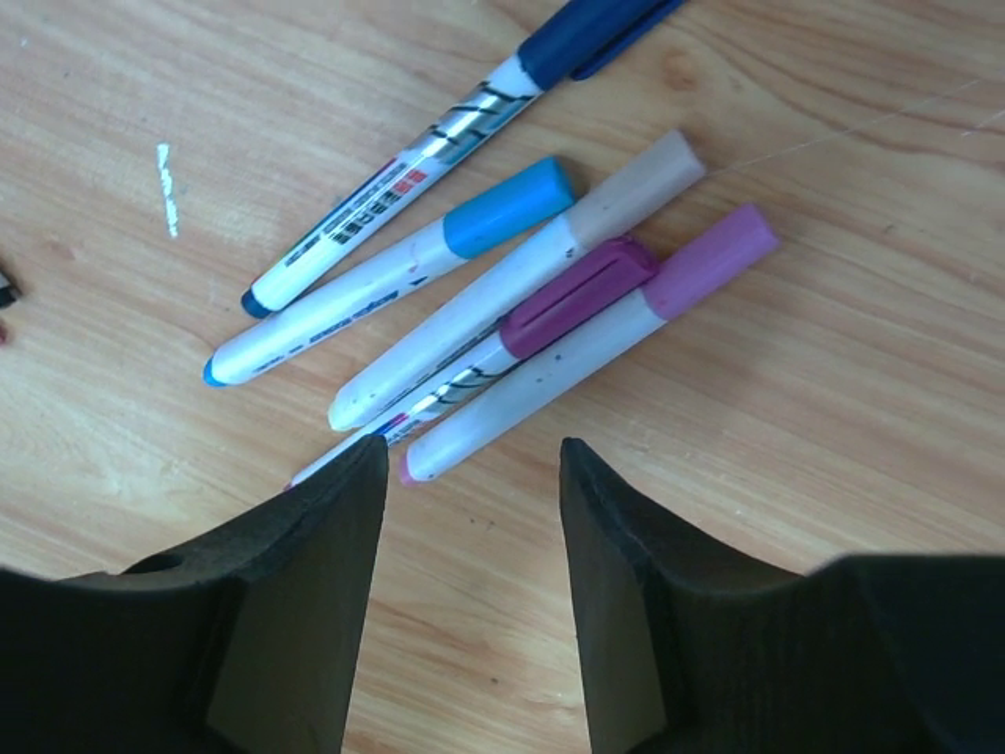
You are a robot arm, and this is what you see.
How wide does the light purple cap near (710, 259) measure?
-> 1.2cm
Checking: how far is the dark blue cap near (589, 32) from my camera right now?
Options: 4.2cm | 7.1cm | 2.5cm | 12.0cm
-> 12.0cm
How far away from the viewer does the light blue cap near (506, 206) sit?
Options: 42.3cm | 24.3cm | 14.0cm
-> 14.0cm
Based on this photo, what's the distance between the dark blue cap near (589, 32) and the light purple cap near (710, 259)?
Options: 11.3cm | 5.4cm | 3.7cm | 7.8cm
-> 5.4cm
Estimate how far from the lens the magenta cap near (580, 292) is.
Options: 28.7cm | 40.1cm | 20.5cm | 14.6cm
-> 14.6cm
Could you tell me how long the light purple cap near (710, 259) is in the real world?
Options: 0.7cm | 3.0cm | 1.5cm
-> 3.0cm
